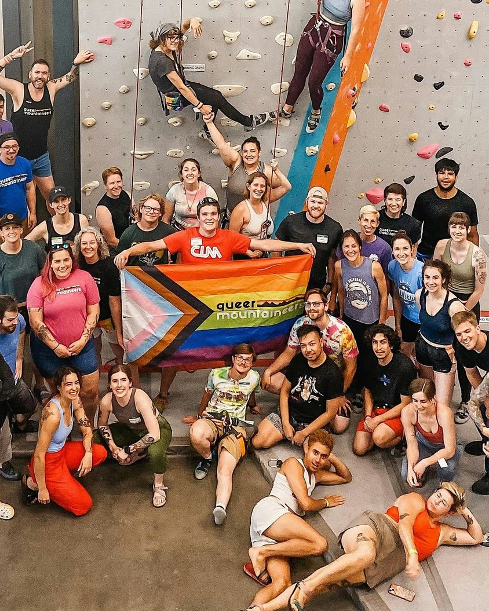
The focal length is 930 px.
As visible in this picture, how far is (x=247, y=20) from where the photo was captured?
8.12m

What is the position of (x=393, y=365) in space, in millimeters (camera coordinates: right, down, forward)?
(1031, 415, 6455)

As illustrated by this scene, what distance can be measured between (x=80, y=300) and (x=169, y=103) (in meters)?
2.63

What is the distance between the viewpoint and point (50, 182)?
7.93 m

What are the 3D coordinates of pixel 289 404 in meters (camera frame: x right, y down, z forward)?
(0.32, 0.70, 6.66)

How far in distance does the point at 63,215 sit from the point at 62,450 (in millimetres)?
1593

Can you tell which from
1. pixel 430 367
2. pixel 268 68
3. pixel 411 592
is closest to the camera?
pixel 411 592

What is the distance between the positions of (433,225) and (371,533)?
8.79 ft

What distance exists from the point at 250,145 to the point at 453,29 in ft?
8.77

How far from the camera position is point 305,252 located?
6.83 m

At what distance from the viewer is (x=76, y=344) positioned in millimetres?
6158

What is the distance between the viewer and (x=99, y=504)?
6.25m

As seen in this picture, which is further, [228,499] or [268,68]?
[268,68]

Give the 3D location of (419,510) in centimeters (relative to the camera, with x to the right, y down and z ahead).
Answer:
(107, 125, 575)

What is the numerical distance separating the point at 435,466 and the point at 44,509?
8.52ft

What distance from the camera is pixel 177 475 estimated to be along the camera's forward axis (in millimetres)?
6536

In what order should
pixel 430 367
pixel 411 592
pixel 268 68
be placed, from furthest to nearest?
pixel 268 68 > pixel 430 367 > pixel 411 592

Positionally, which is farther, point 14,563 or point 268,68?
point 268,68

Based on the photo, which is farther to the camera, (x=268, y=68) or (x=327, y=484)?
(x=268, y=68)

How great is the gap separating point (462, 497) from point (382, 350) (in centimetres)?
116

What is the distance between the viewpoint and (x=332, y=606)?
5571 mm

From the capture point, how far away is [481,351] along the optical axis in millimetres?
6083

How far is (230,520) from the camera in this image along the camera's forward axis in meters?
6.17
